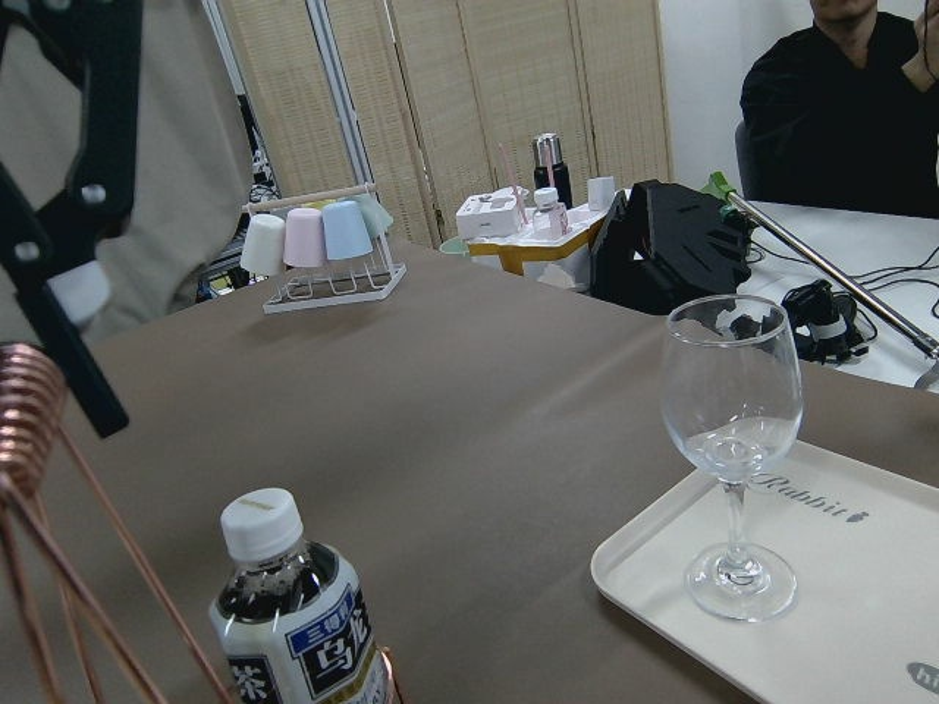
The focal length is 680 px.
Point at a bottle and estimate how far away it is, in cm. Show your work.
Position in the image: (288, 615)
Opposite edges: (216, 631), (358, 584)
Size in the image = sqrt((358 - 216)**2 + (631 - 584)**2) = 150 px
Physical size ~ 5.9 cm
Distance = focal length * physical size / size in the image = 680 * 5.9 / 150 = 26.7 cm
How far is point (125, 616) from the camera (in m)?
0.557
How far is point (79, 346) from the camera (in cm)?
15.8
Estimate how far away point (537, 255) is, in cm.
118.2
